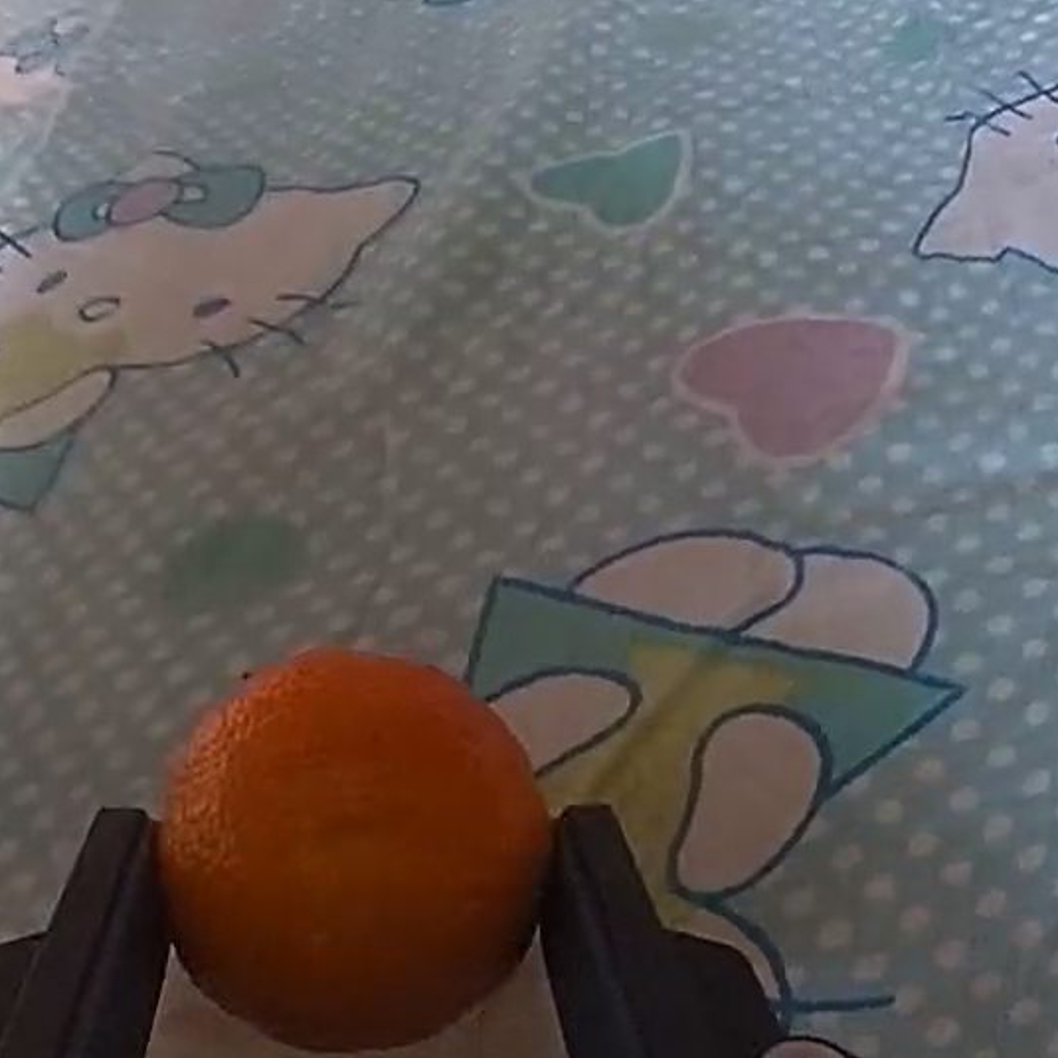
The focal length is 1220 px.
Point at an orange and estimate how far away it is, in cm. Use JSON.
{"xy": [354, 843], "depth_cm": 10.1}
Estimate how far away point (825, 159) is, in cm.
20.3
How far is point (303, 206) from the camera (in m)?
0.245
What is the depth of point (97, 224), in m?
0.264
